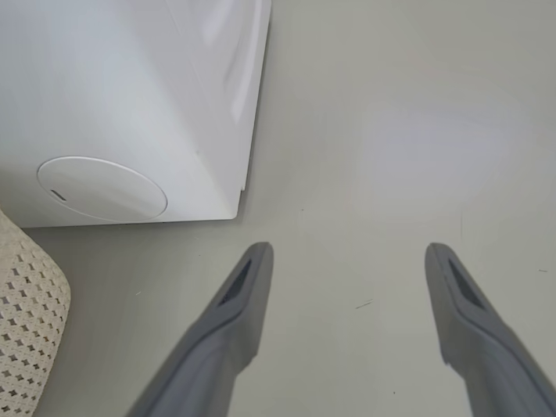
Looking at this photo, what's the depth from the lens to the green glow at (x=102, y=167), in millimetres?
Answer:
can't see any green glow
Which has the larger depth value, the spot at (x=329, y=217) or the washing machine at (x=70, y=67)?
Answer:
spot at (x=329, y=217)
